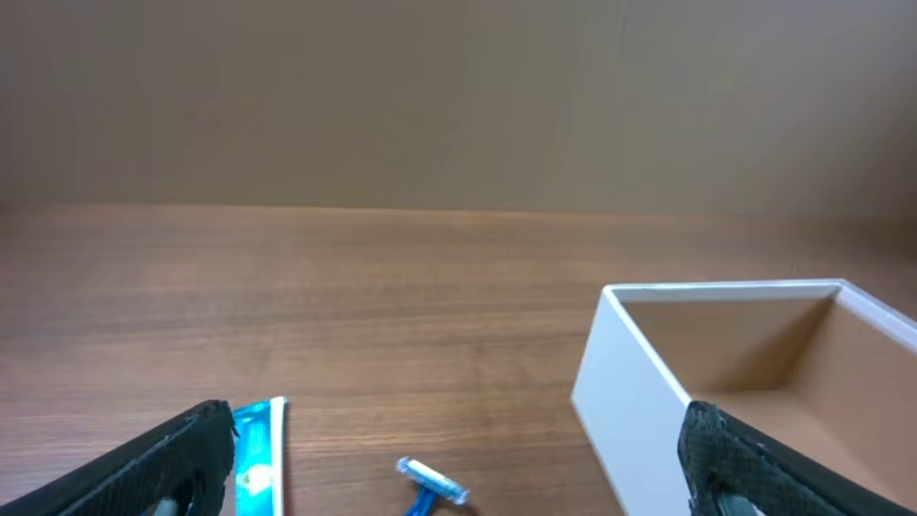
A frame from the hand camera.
Is the pixel column number of the teal toothpaste tube higher than that of the image's centre column?
Answer:
no
Which half of the photo, left or right, would you crop off to get rid of the teal toothpaste tube?
Answer:
left
